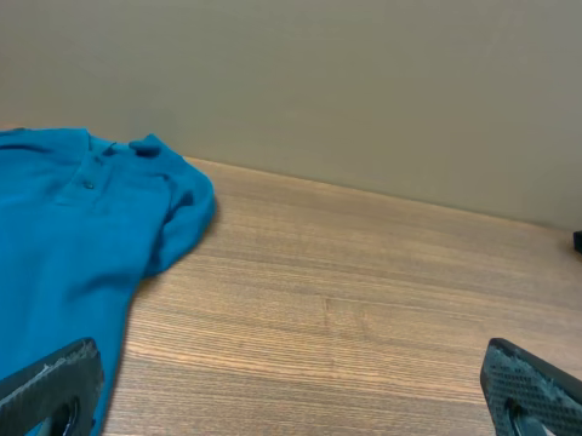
Question: Tell me which of the surface at (346, 395) and the surface at (324, 168) sits nearer to the lens.
(1) the surface at (324, 168) (2) the surface at (346, 395)
Answer: 2

Question: Work out how far the surface at (500, 132) is from the camera's viewpoint.
(1) 36.9 cm (2) 23.3 cm (3) 58.6 cm
Answer: 3

Question: Find the distance between the plain wall @ (393, 84) and the camera.
(1) 143.9 cm (2) 88.6 cm (3) 33.6 cm (4) 54.6 cm
Answer: 4

Question: The surface at (212, 394) or the surface at (51, 51): which one is farther away from the camera?
(1) the surface at (212, 394) (2) the surface at (51, 51)
Answer: 2

Question: i need the depth for the surface at (109, 367)
(1) 15.6 cm (2) 26.8 cm
Answer: 2

Question: What depth does the camera see the surface at (232, 388) at?
(1) 28.0 cm (2) 15.1 cm
Answer: 1

